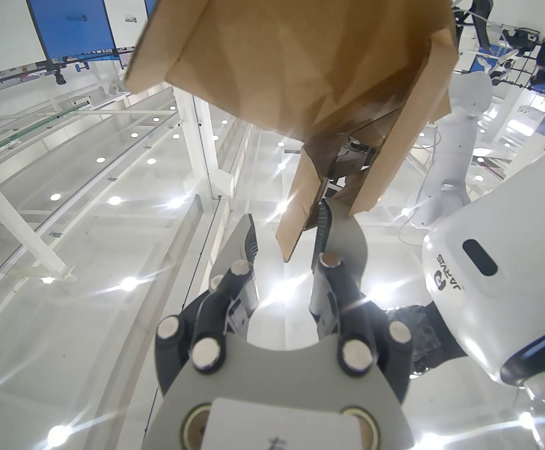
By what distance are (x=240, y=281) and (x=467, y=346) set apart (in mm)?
505

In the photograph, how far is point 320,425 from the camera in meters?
0.044

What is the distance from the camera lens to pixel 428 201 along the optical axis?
0.519 m

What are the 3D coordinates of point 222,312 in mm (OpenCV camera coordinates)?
(-20, 35, 72)

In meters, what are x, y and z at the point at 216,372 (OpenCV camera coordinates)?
(-0.017, 0.045, 0.055)

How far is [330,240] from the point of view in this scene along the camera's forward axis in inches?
4.08

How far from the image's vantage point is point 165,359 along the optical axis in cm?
6.1

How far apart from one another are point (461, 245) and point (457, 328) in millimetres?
156

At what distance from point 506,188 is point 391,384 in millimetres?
457

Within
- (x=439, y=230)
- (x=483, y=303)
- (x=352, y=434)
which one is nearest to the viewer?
(x=352, y=434)

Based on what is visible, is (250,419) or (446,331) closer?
(250,419)

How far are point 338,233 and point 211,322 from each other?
0.237ft

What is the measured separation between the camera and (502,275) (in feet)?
0.910

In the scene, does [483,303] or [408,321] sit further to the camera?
[408,321]

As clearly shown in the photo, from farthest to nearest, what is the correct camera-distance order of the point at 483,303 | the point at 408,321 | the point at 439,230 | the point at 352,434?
the point at 408,321
the point at 439,230
the point at 483,303
the point at 352,434

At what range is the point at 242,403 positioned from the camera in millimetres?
47

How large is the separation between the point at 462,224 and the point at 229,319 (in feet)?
1.506

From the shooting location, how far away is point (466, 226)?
35.7 cm

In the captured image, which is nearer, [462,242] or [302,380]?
[302,380]

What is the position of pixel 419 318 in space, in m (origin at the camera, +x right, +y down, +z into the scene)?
(0.337, 0.251, 0.472)

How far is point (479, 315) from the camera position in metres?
0.289

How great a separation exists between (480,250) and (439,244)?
0.066m

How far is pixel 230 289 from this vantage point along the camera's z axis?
0.080 meters
